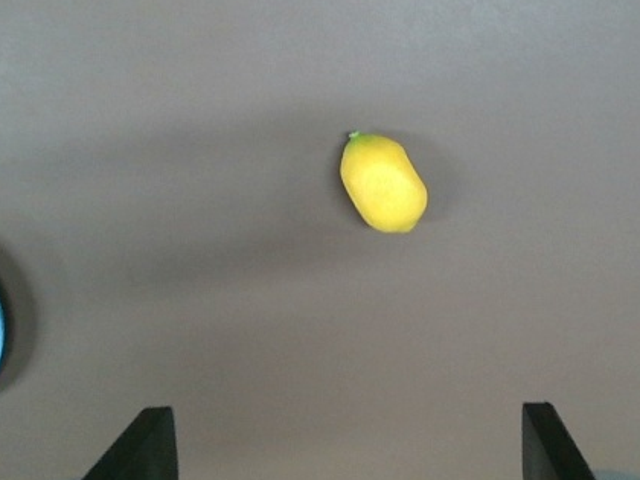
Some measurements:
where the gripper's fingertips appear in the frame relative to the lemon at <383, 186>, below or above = below
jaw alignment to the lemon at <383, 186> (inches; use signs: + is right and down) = (+0.4, -1.3)
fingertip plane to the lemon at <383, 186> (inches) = 12.1
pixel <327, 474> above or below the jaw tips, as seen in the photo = below
